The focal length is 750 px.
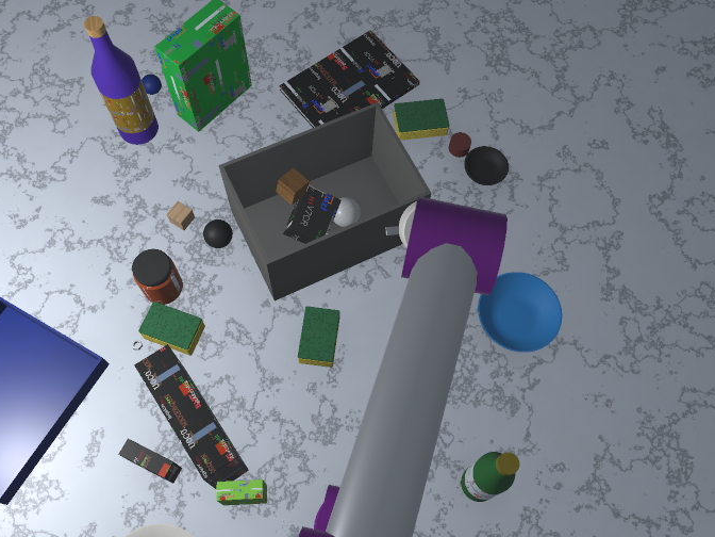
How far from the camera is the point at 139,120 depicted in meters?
1.401

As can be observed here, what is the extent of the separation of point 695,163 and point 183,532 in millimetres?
1177

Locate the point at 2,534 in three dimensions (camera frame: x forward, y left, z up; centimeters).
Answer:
(118.6, 55.9, -41.9)

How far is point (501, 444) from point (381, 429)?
61.0 centimetres

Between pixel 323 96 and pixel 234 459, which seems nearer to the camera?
pixel 234 459

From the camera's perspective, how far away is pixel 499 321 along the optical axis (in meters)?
1.341

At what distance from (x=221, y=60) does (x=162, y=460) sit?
71.7 cm

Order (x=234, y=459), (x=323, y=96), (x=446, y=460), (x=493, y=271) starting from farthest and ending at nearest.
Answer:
(x=323, y=96)
(x=446, y=460)
(x=234, y=459)
(x=493, y=271)

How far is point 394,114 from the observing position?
1489mm

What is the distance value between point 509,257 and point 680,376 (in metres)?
0.367

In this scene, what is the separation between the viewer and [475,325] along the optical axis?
134.1 centimetres

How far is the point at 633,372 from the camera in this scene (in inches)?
51.82

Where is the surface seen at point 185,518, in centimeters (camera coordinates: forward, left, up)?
(120.3, 27.6, -40.0)

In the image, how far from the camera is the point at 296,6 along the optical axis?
1.606m

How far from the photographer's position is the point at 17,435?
4.077 ft

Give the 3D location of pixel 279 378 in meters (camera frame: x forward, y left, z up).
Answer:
(1.294, 0.135, -0.190)

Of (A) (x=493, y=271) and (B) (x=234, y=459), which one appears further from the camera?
(B) (x=234, y=459)

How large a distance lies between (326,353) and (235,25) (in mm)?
607

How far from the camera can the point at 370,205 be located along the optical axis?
4.675ft

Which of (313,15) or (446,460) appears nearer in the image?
(446,460)

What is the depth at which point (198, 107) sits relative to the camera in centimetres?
141.9

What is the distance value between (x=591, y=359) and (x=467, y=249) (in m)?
0.578

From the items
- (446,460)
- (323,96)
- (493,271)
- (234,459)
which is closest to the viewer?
(493,271)
